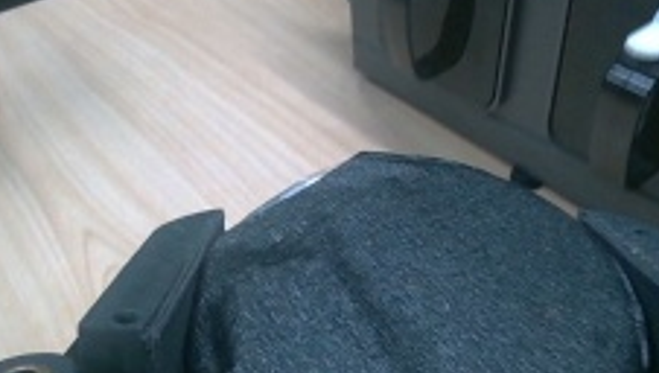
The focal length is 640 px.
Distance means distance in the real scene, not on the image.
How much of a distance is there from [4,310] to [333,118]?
7.98 inches

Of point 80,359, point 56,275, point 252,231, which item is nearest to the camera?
point 80,359

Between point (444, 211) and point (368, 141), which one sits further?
point (368, 141)

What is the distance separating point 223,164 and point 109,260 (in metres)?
0.084

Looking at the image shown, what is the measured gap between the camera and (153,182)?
0.353 meters

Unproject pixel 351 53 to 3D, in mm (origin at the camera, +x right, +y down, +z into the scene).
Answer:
(15, -91, 443)

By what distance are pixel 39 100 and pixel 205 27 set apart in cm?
13.5

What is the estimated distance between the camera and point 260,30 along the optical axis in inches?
19.19

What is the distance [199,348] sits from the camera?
0.076m

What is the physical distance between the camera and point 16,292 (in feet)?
0.973

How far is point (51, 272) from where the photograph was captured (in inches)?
12.00

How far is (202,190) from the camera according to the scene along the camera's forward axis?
343 mm

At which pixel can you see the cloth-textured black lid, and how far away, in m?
(424, 345), 0.072 m

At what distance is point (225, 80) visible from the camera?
43.5 cm

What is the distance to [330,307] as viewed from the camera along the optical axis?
0.078m

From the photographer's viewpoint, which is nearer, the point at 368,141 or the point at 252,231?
the point at 252,231

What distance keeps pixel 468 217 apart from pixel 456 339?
0.071 feet

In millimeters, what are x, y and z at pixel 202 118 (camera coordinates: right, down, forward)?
(-78, -42, 399)
